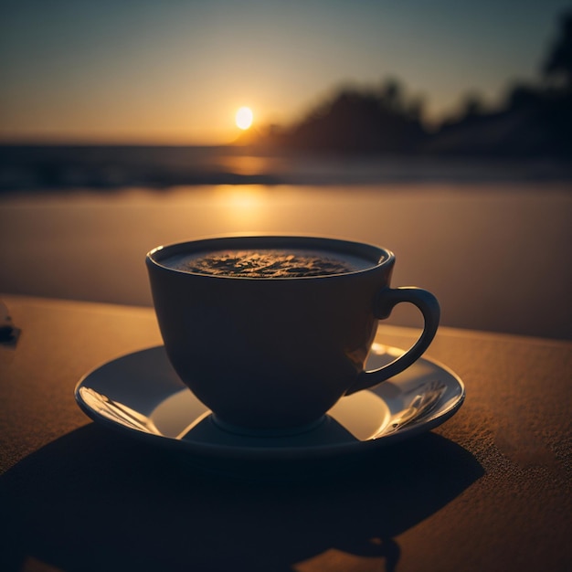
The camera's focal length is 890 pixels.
Q1. How much length does the cup rim seen at <273, 242> have (mm)?
A1. 103 mm

Q2. I'd like to know the width of the cup handle seen at <418, 346>. I need it in mm.
A2. 23 mm

Q3. wondering how long the white saucer seen at <204, 440> is
I need it in mm.
A3. 145 mm

Q4. What's the physical length of the cup handle seen at <418, 346> (mm)?
A4. 47 mm

Q5. I'd like to know which is nearer the camera: the cup handle seen at <418, 346> or the cup rim seen at <273, 242>.
A5. the cup handle

